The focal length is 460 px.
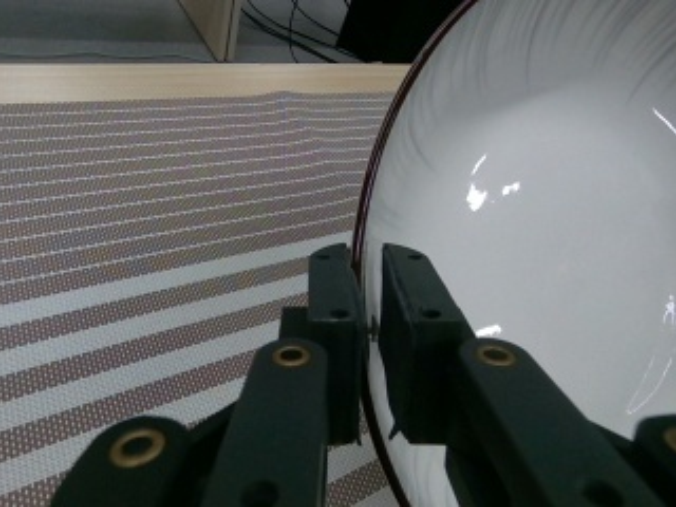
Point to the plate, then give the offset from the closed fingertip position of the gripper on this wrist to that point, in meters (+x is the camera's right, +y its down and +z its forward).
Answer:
(581, 235), offset (0.083, -0.014, 0.058)

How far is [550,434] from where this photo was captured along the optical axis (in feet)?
0.18

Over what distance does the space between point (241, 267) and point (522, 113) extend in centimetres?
16.0

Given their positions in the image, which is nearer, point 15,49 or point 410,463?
point 410,463

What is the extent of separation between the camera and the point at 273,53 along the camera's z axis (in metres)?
1.69

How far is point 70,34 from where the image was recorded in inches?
55.79

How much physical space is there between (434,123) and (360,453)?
0.14 meters

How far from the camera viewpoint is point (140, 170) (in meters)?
0.28

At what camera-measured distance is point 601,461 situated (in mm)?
50

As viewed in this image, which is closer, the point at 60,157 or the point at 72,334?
the point at 72,334

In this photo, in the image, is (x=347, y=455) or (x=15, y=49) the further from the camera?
(x=15, y=49)

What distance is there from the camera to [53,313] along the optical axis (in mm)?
203

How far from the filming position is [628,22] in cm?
14.6

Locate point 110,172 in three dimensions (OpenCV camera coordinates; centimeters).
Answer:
(-13.5, -4.8, 27.0)

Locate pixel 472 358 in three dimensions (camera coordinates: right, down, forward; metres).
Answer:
(0.021, 0.016, 0.071)

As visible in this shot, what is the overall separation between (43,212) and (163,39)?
156.3 cm

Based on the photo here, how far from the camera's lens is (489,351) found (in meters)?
0.07

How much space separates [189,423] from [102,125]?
20.6 cm
